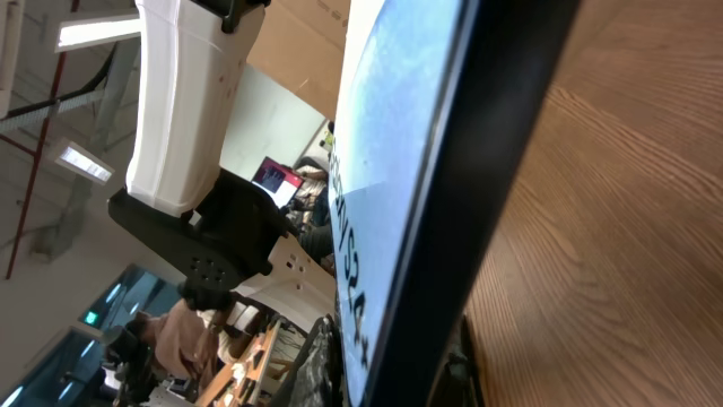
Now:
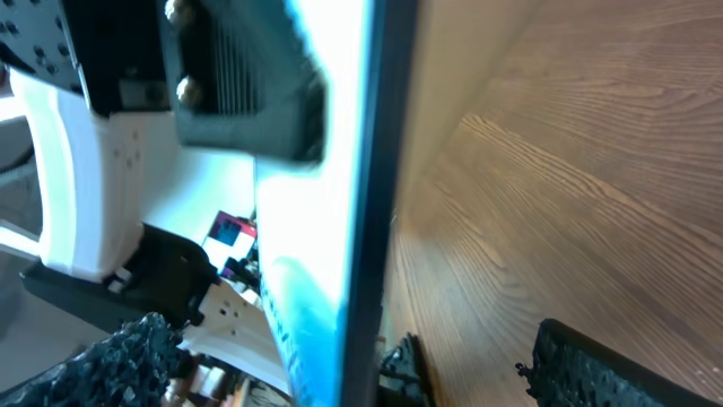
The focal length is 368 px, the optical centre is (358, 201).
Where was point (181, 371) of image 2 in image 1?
[220, 304]
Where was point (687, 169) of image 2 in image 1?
out of view
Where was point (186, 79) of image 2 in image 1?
moved
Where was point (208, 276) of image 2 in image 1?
[277, 227]
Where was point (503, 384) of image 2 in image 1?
[564, 386]
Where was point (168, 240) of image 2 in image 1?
[241, 185]
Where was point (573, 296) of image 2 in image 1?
[668, 310]
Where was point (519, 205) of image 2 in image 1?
[607, 196]
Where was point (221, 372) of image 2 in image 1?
[256, 311]
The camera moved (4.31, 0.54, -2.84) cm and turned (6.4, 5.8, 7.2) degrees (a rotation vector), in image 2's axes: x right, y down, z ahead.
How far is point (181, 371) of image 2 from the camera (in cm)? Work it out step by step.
In image 1: (220, 304)
Lens distortion: small
Without the rotation = (220, 304) rotated by (-6.4, -5.8, -7.2) degrees = (187, 376)
Disparity in x = 187 - 181 = 6 px, too small to triangulate
Depth ~ 175.4 cm
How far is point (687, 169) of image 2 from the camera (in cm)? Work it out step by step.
In image 1: out of view, so can't triangulate
Depth ~ 36.0 cm
